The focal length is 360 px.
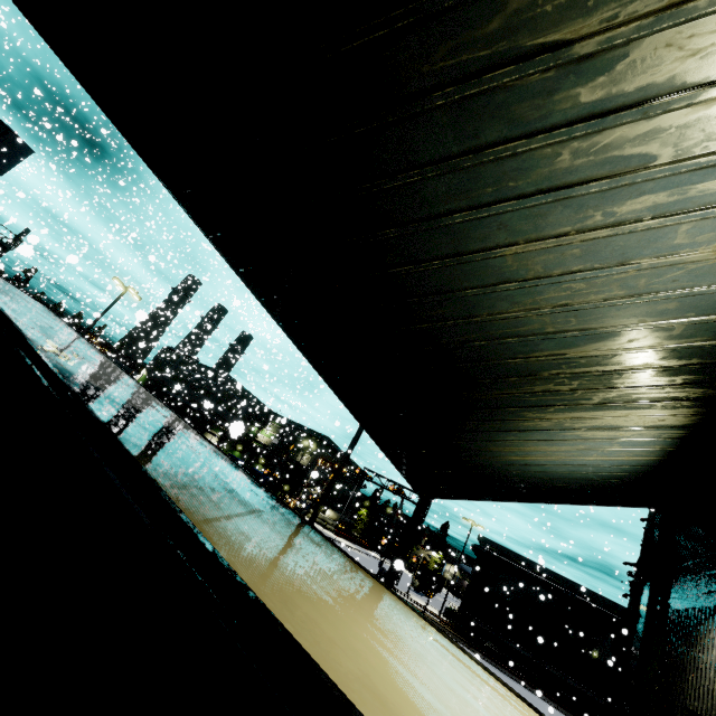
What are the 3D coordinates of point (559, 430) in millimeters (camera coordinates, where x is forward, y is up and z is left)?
(6375, -1285, -3596)

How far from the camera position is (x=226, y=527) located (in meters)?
1.89

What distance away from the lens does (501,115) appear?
2.49 metres

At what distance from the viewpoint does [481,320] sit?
425 cm

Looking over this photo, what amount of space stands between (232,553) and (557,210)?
11.1ft

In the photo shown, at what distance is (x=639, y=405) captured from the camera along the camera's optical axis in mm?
5375

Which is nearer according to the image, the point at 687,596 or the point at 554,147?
the point at 554,147

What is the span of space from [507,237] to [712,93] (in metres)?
1.46

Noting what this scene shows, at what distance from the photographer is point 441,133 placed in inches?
104

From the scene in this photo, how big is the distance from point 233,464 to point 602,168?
4.85 m

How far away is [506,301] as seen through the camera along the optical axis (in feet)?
13.0

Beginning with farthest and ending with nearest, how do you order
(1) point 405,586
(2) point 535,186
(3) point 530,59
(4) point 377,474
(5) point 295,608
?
(1) point 405,586, (4) point 377,474, (2) point 535,186, (3) point 530,59, (5) point 295,608

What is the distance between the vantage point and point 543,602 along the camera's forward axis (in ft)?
148

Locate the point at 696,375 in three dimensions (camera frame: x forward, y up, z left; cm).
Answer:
(461, -22, -436)

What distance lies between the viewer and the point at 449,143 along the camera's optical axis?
2686 millimetres

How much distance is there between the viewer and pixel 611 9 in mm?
2004

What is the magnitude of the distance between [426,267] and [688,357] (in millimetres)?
3484

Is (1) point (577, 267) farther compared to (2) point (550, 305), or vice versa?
(2) point (550, 305)

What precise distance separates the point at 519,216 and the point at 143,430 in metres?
3.61

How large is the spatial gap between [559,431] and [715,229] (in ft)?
13.8

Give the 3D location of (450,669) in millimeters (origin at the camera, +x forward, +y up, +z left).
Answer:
(2189, -1906, -564)

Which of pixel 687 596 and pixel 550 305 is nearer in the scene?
pixel 550 305

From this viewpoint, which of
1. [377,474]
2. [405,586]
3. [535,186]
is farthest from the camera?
[405,586]
